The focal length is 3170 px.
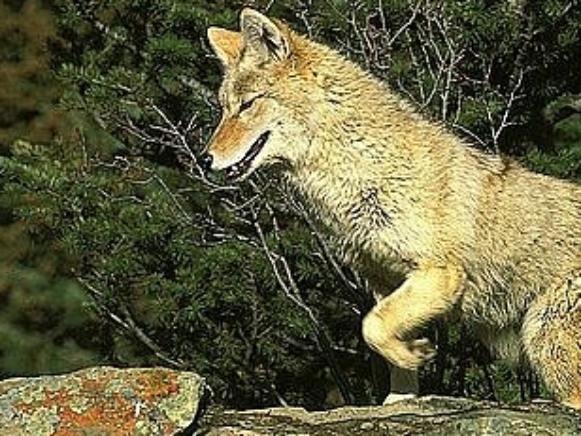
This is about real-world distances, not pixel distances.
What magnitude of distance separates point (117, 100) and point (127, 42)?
58cm

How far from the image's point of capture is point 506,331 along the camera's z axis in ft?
38.7

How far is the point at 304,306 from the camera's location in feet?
47.1

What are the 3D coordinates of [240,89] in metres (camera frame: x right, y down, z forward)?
(-0.18, -0.46, 11.33)

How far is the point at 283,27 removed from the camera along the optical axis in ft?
37.0

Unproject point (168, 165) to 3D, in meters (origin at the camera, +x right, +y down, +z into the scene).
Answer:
(-0.64, -0.28, 16.57)

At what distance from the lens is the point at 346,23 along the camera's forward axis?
1458 cm

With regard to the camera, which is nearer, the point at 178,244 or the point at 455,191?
the point at 455,191

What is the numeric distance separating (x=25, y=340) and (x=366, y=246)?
381 inches

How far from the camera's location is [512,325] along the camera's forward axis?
11.7 metres

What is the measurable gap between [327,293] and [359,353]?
35cm

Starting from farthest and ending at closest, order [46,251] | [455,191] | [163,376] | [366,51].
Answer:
[46,251] > [366,51] > [455,191] > [163,376]

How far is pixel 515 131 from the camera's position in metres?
16.0

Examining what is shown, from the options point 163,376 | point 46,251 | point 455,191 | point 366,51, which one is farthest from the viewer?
point 46,251

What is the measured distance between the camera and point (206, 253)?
597 inches

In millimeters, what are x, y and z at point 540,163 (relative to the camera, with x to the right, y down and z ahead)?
(1166, -255, 14754)

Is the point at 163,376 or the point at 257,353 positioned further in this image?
the point at 257,353

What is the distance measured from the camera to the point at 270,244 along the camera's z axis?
15161mm

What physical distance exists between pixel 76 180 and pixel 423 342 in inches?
192

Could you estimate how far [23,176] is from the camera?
1551 centimetres

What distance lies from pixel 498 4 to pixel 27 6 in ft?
23.5

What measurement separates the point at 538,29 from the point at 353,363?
254 centimetres

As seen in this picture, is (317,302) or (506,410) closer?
(506,410)
